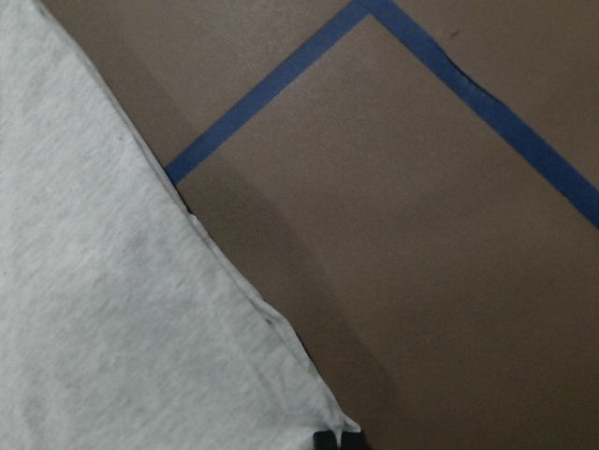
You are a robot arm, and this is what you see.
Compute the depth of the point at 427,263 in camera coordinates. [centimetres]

The camera is 16.3 cm from the point at 427,263.

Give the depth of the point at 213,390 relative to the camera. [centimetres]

16.8 cm or so.

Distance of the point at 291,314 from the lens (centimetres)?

It's 17.1 cm away.

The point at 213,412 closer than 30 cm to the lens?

yes

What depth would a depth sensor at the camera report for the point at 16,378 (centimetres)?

It's roughly 18.7 cm from the lens.

